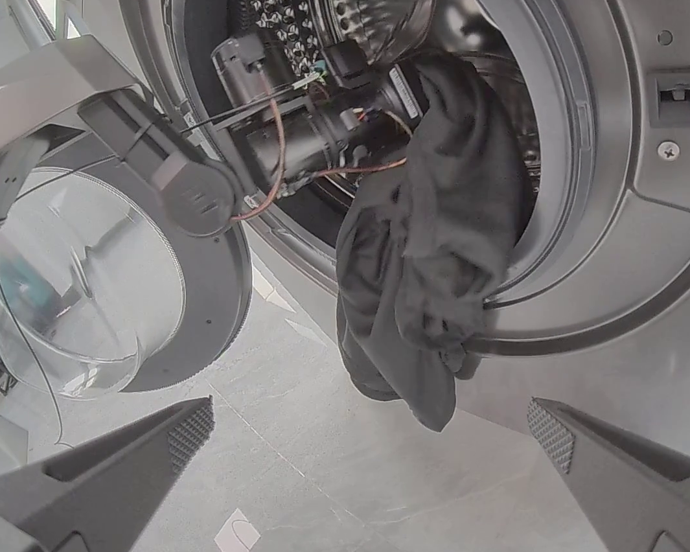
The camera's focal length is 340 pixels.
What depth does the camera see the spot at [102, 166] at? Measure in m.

0.30 m

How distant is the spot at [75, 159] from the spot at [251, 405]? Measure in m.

0.61 m

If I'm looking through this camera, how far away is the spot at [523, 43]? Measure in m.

0.09 m

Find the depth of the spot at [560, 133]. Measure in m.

0.11 m

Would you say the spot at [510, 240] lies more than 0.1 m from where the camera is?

Yes

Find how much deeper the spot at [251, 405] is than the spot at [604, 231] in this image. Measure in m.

0.60 m

